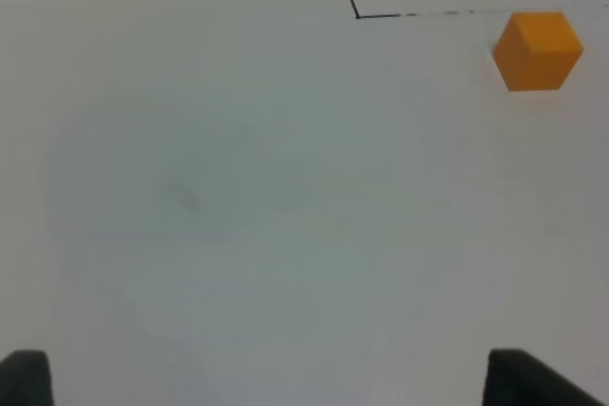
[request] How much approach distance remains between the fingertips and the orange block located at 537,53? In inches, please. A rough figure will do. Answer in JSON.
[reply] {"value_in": 14}
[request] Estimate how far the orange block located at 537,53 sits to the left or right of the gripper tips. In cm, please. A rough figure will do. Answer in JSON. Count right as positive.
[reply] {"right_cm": 19}
